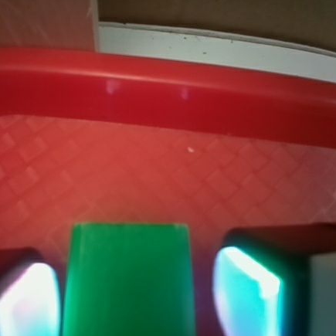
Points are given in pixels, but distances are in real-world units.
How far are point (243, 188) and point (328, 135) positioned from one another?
1.57 inches

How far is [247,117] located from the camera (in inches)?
3.56

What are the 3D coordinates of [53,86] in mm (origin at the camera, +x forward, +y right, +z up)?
(78, -37, 26)

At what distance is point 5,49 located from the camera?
0.076 meters

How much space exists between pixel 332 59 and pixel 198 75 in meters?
0.092

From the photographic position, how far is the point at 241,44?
12.2cm

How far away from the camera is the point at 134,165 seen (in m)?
0.085

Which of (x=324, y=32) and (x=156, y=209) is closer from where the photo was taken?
(x=156, y=209)

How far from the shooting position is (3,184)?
7.4 centimetres

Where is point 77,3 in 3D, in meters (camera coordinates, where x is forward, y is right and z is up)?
(0.067, -0.024, 0.046)

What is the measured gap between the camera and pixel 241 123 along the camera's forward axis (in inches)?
3.62

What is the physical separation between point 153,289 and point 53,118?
0.213 feet

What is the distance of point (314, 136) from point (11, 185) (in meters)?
0.107

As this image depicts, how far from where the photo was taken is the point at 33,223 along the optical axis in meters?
0.071

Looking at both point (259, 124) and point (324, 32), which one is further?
point (324, 32)

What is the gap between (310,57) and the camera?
128 mm

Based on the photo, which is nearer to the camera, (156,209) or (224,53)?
(156,209)

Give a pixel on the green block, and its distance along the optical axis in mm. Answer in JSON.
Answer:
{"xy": [129, 287], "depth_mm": 57}
